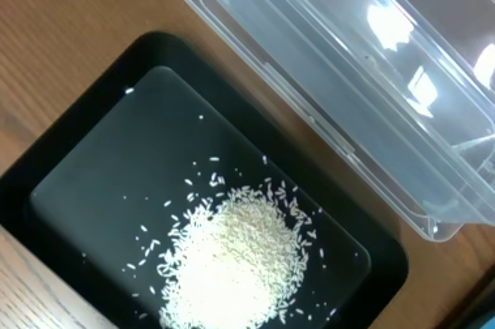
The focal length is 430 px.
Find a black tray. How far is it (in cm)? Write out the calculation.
Pixel: (159, 119)
Edge pixels: (119, 328), (288, 141)
Apparent size = sqrt((288 - 119)^2 + (328 - 141)^2) = 252 px
Real size ≈ 20.3 cm
Depth = focal length * real size / apparent size = 430 * 20.3 / 252 = 34.6 cm
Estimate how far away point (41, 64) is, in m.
0.342
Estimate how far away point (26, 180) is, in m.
0.326
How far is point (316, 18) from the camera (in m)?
0.259
